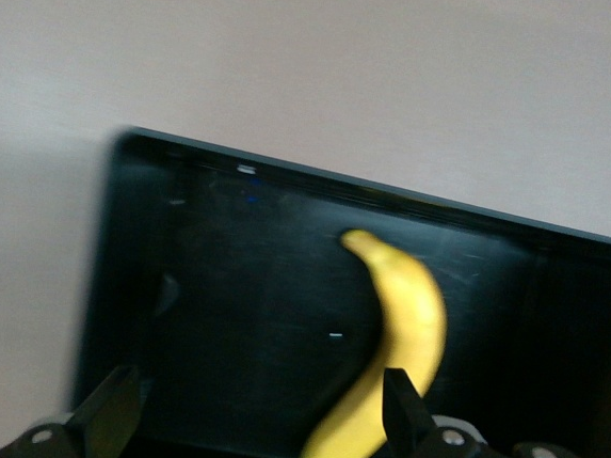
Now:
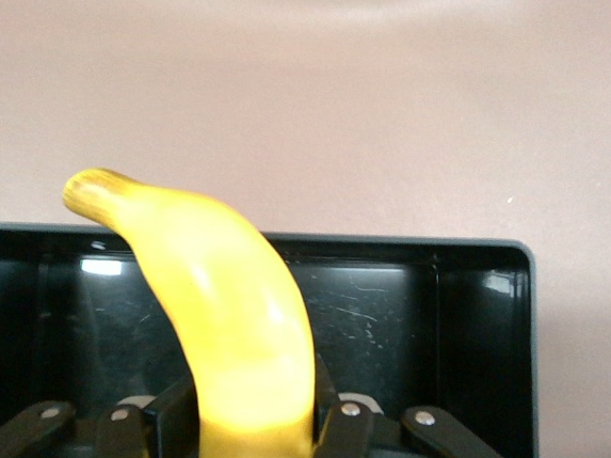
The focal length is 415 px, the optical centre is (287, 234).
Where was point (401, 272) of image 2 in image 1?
[507, 246]
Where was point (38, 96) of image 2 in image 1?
out of view
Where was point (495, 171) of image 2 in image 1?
out of view
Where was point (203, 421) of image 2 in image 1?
moved
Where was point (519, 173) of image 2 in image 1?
out of view
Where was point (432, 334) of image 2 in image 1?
[519, 310]
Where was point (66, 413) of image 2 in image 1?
on the gripper
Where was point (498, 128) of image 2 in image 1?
out of view
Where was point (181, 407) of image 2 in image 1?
on the gripper
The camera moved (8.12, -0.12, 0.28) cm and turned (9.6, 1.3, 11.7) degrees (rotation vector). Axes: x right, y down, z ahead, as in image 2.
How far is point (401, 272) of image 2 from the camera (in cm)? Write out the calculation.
In image 1: (507, 246)
Lens distortion: small
With the camera's turn undone = (507, 246) rotated by (-9.6, -1.3, -11.7) degrees = (502, 271)
Disparity in x = 502 - 401 = 101 px
Pixels from centre = 502 - 287 = 215 px
Depth = (focal length · move right - pixels from centre · move ahead) / disparity = (415 · 8.12 - 215 · 0.28) / 101 = (3369.8 - 60.2) / 101 = 3309.6 / 101 = 32.8 cm
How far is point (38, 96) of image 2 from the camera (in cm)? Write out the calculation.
In image 1: out of view, so can't triangulate
Depth by eye ≈ 31.1 cm
